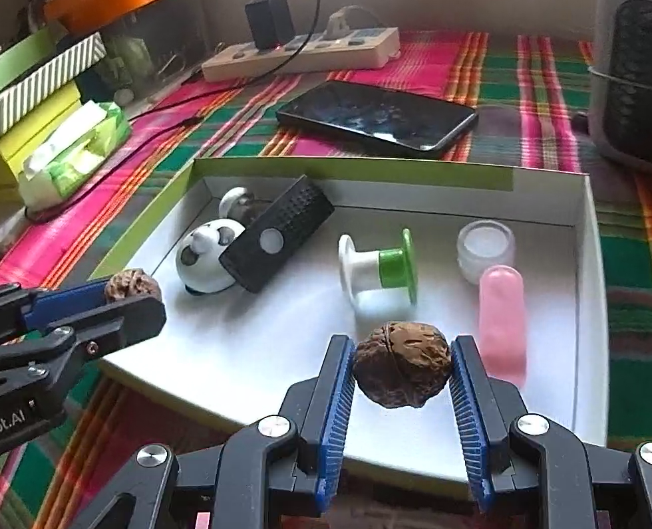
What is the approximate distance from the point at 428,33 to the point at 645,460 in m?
0.522

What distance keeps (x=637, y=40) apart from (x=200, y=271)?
0.888ft

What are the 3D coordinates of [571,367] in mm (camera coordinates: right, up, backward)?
(96, -43, -139)

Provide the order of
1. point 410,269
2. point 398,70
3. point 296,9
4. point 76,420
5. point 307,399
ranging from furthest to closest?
1. point 296,9
2. point 398,70
3. point 76,420
4. point 410,269
5. point 307,399

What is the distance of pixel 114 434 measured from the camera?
6.90 inches

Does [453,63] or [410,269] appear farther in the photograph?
[453,63]

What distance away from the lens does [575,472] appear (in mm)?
58

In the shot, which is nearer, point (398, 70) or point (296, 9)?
point (398, 70)

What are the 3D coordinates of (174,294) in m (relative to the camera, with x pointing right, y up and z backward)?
(-0.089, -0.018, -0.227)

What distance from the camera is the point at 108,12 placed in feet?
1.419

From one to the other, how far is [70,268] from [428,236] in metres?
0.271

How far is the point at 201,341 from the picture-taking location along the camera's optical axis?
19.9 cm

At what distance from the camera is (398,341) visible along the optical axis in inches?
4.09

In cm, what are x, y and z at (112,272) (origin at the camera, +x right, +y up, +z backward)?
(-12.4, -0.6, -21.3)

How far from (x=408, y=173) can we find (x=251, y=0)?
52.7 cm

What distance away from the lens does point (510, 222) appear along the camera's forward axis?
0.198 meters

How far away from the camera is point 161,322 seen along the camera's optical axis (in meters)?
0.162

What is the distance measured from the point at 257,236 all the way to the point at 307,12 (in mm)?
481

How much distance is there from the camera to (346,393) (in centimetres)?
10.4

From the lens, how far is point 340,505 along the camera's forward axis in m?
0.121

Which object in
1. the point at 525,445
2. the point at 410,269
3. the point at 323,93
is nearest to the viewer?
the point at 525,445

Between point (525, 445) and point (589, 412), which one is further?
point (589, 412)

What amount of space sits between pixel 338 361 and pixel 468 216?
136 millimetres
